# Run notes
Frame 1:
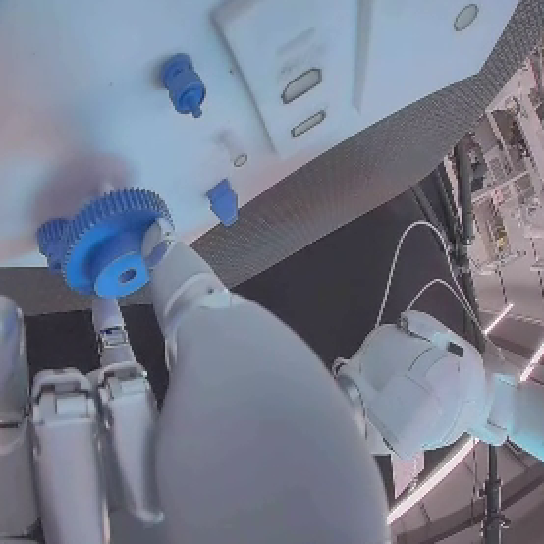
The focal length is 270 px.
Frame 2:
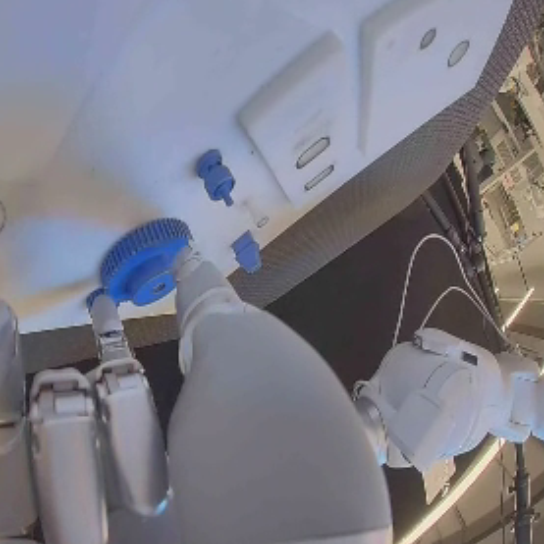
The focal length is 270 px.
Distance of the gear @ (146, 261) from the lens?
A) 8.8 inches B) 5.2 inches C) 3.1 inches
B

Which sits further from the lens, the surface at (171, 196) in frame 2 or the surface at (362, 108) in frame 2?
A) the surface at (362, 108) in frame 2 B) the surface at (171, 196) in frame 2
A

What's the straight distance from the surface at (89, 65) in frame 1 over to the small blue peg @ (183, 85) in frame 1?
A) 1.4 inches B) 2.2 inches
A

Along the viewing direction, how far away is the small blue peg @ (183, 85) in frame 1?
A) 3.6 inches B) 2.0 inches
A

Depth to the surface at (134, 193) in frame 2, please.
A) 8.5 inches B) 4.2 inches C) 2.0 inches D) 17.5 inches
B

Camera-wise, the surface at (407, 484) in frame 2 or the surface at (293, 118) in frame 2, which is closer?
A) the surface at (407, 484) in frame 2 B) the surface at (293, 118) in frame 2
B

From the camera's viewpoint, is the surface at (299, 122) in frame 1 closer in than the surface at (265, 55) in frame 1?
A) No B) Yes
A

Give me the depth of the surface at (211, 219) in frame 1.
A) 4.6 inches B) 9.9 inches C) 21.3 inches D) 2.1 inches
B

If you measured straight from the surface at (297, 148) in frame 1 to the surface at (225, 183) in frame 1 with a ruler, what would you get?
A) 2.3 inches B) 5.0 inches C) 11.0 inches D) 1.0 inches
A

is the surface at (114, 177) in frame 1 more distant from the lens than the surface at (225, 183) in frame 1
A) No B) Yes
A

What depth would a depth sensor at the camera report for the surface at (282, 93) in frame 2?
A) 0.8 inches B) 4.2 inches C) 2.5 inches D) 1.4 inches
B

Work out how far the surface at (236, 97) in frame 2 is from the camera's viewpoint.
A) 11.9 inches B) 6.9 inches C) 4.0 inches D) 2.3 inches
C

